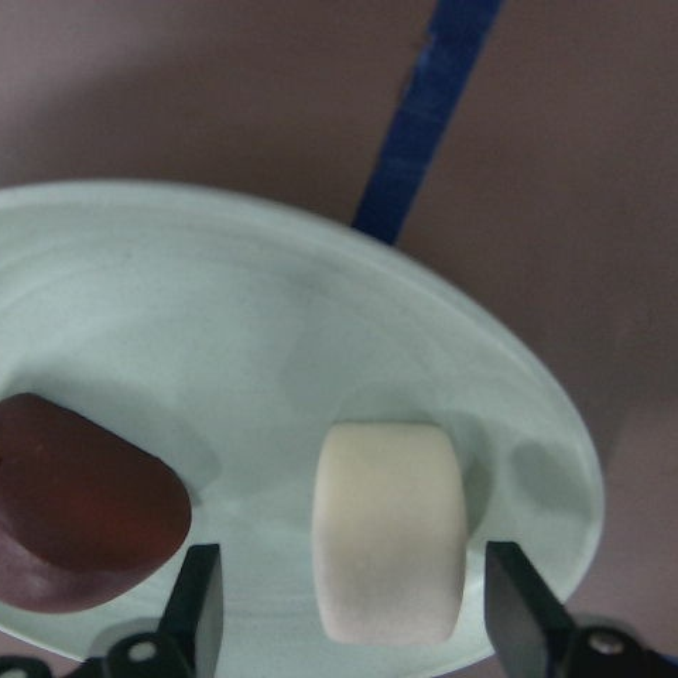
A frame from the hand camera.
Prompt: To swap the brown bun @ (57,504) and the white bun @ (389,530), which way should someone at the camera slide the brown bun @ (57,504), right or left?
Response: right

Prompt: To fix the centring error on the brown bun @ (57,504), should the camera be rotated right or left?
Response: left

